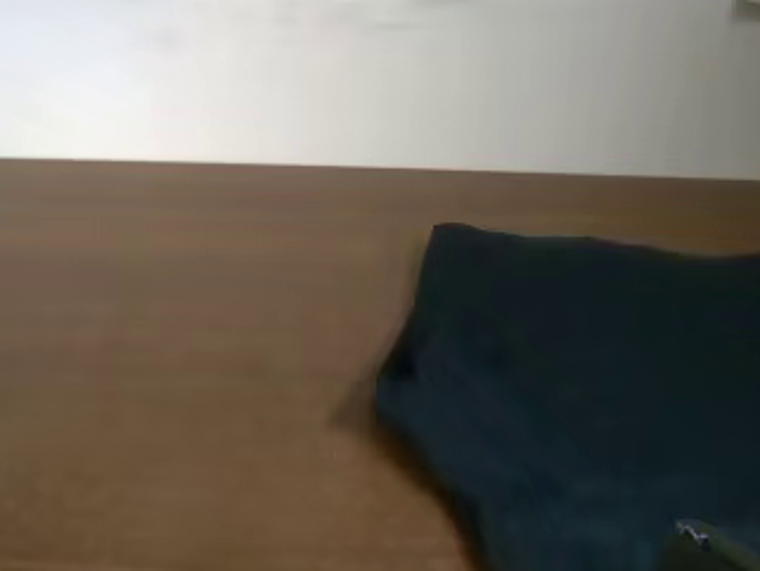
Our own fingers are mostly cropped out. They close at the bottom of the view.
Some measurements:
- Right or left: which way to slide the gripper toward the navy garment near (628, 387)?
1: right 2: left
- 1
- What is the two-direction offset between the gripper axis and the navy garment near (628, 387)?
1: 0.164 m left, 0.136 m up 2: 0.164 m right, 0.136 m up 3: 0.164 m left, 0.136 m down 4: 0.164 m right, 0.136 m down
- 4
